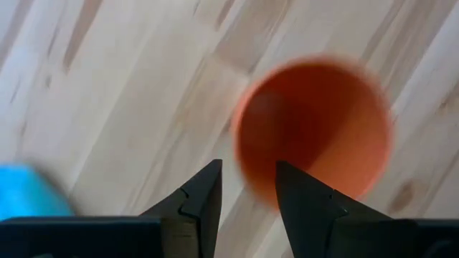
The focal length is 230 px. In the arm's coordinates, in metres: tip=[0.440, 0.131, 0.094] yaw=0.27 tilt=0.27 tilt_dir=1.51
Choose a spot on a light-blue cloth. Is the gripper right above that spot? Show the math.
Light-blue cloth: pixel (31, 198)
Spot straight below the gripper: (232, 141)
Offset right in the image ≈ -0.165 m
Offset up in the image ≈ -0.041 m
Image right, in the arm's axes = (cos(yaw), sin(yaw)) = (cos(0.27), sin(0.27)) = (0.964, 0.267)
Image up, in the arm's axes = (-sin(yaw), cos(yaw)) = (-0.267, 0.964)
Move = offset right × image right + offset up × image up = -0.165 × (0.964, 0.267) + (-0.041) × (-0.267, 0.964) = (-0.148, -0.084) m
Goal = tip + move = (0.440, 0.131) + (-0.148, -0.084) = (0.292, 0.047) m
Distance to move = √((-0.148)² + (-0.084)²) = 0.170 m
Lined up (within 0.02 m)? 0.170 ≥ 0.02, so no
